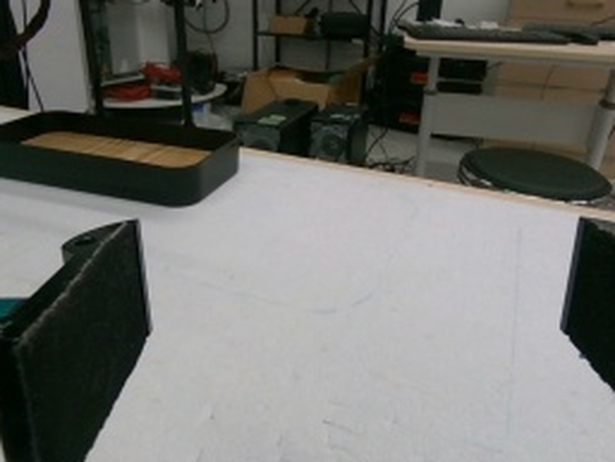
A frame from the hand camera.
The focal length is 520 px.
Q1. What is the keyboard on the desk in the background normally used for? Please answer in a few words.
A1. Typing on a computer

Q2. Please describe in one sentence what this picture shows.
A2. The picture shows a white work surface with a black-sided tray on it, seen between two dark gripper fingers, with a cluttered room containing a stool, a desk and shelving in the background.

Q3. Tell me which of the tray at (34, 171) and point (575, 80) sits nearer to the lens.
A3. The tray at (34, 171)

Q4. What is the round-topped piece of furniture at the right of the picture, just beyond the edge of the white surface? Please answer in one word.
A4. Stool

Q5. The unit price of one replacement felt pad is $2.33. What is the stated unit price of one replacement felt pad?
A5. The stated unit price of one replacement felt pad is $2.33.

